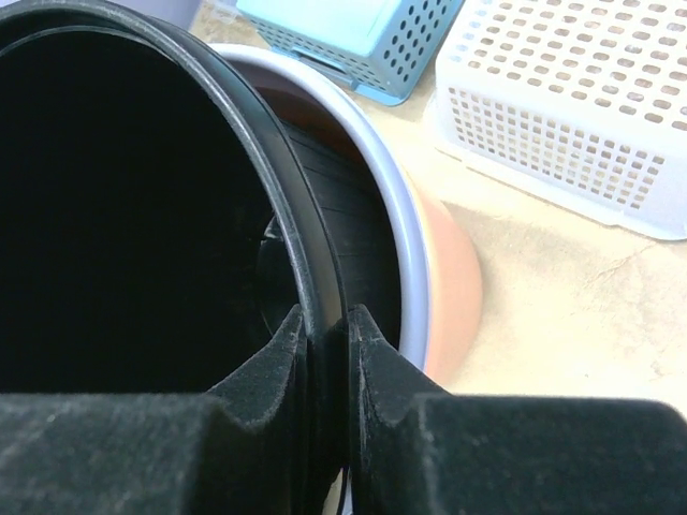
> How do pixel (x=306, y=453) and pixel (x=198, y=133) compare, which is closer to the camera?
Pixel (x=306, y=453)
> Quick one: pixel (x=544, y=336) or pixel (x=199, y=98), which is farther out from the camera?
Pixel (x=544, y=336)
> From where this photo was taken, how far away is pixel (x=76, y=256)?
Roughly 0.242 meters
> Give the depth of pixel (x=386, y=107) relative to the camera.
Roughly 0.499 meters
